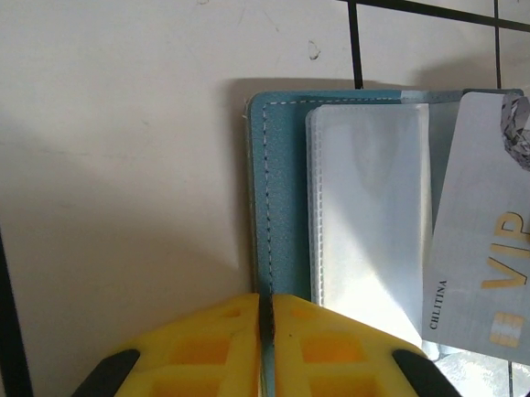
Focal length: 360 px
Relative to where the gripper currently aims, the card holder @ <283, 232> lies 0 centimetres right and 2 centimetres up.
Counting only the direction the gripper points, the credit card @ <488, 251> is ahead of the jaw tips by 3 centimetres.
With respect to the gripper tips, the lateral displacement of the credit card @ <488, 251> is 7 centimetres right.
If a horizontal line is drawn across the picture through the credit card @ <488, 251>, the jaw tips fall below it.
